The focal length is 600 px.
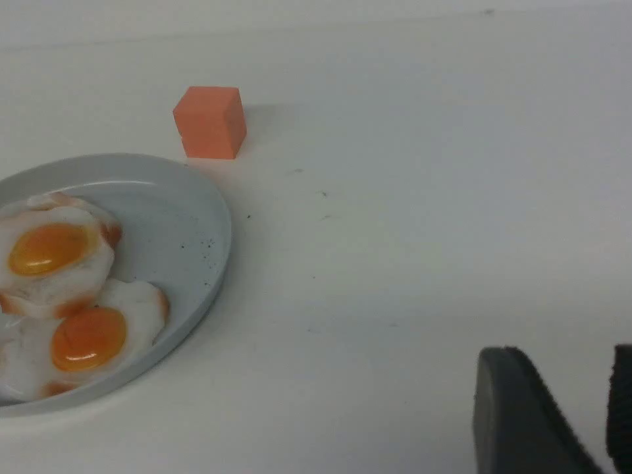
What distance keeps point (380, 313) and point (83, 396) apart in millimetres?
142

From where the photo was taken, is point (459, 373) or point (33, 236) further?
point (33, 236)

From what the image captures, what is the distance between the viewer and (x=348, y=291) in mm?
311

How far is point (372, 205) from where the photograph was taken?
0.360 meters

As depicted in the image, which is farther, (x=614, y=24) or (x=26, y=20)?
(x=26, y=20)

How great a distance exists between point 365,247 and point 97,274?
0.472 ft

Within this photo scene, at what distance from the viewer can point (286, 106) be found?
453 mm

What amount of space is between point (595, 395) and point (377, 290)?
11.1 centimetres

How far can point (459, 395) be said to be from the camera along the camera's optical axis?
0.260 metres

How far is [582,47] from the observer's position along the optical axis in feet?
1.555

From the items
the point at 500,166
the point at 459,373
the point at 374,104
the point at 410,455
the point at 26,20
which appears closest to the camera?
the point at 410,455

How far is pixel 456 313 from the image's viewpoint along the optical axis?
293 millimetres

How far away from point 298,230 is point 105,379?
0.136 metres

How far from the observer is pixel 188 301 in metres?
0.313

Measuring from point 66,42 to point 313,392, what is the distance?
17.77 inches

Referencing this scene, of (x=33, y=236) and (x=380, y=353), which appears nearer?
(x=380, y=353)

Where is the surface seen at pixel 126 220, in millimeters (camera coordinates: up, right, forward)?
(10, -115, 366)

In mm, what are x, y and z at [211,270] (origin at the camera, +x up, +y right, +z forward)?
(-19, -57, 328)

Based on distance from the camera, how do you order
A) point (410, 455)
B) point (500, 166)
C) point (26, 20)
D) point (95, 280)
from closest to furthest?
1. point (410, 455)
2. point (95, 280)
3. point (500, 166)
4. point (26, 20)

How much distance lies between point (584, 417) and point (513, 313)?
0.195 ft

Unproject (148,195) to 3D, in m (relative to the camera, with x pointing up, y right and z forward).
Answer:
(0.026, -0.106, 0.382)

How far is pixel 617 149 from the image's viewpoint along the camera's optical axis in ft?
1.235

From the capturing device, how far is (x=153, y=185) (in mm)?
383
